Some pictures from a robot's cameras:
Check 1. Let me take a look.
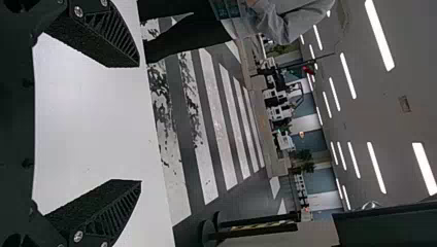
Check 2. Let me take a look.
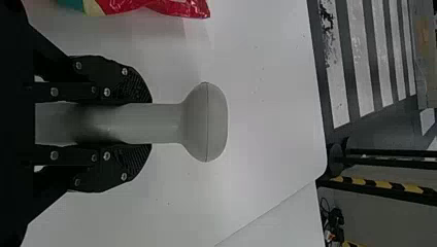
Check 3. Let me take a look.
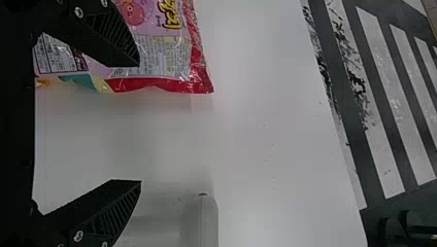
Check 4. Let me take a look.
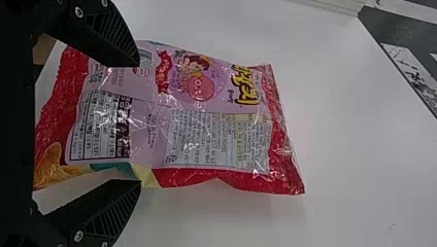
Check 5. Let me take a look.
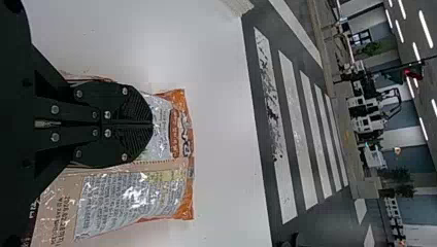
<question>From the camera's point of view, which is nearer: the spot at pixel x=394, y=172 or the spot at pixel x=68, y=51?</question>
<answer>spot at pixel x=68, y=51</answer>
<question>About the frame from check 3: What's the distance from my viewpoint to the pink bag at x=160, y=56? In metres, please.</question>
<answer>0.27</answer>
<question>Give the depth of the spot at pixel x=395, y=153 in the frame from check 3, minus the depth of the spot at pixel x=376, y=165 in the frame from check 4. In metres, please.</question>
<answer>1.98</answer>
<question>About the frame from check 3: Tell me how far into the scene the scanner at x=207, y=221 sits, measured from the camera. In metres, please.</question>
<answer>0.22</answer>
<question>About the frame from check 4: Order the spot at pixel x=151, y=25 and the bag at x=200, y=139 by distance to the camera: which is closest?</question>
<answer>bag at x=200, y=139</answer>
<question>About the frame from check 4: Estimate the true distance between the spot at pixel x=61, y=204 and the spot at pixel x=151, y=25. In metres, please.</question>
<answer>0.27</answer>
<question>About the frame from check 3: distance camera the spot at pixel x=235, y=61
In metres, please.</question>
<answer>0.40</answer>
